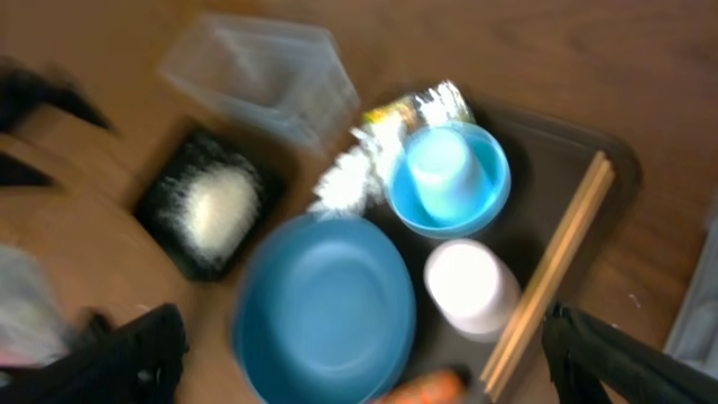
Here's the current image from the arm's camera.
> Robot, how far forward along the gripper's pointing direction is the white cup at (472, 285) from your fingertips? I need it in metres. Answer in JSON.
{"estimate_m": 0.146}
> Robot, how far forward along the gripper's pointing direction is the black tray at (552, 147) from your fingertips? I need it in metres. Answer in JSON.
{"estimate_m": 0.284}
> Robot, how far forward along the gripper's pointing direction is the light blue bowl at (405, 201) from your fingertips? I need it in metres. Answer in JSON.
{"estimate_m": 0.268}
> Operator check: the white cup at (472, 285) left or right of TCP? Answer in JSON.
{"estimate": "right"}
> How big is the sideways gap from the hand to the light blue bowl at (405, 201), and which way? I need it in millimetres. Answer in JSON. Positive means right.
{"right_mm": 49}
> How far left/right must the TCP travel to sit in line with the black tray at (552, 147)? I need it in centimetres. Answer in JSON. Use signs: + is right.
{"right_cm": 19.6}
